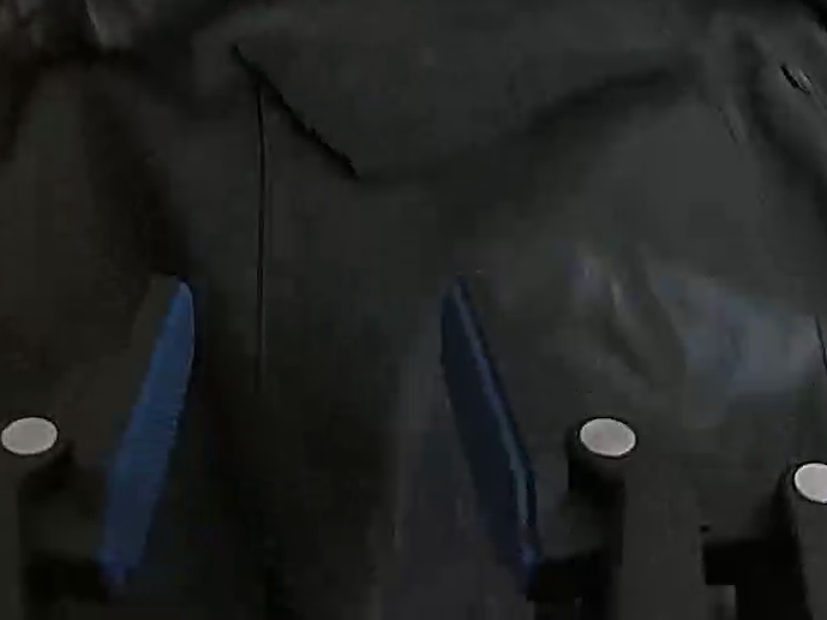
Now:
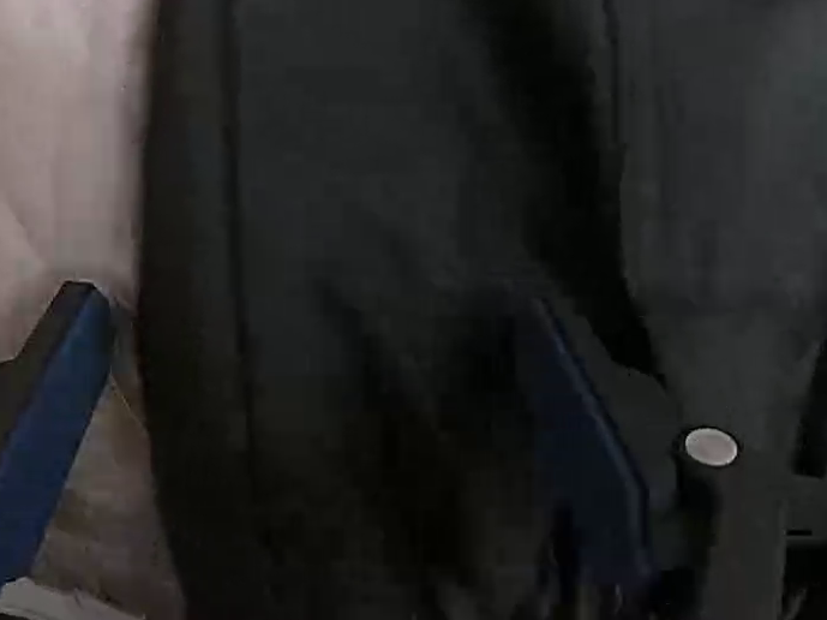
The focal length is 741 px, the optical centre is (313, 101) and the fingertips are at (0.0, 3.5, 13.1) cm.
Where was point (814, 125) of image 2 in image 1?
[531, 351]
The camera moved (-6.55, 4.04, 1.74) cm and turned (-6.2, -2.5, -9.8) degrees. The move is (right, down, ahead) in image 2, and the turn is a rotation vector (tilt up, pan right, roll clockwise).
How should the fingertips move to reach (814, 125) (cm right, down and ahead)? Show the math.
In image 1: (531, 351)
Lens distortion: too large to triangulate
Estimated depth ≈ 13.9 cm
Right of the camera ≈ 11.3 cm
Down from the camera ≈ 0.5 cm
From the fingertips = (right, down, depth) - fingertips = (11.3, 0.5, 13.9) - (0.0, 3.5, 13.1) = (11.3, -3.0, 0.8) cm
Between the fingers? no
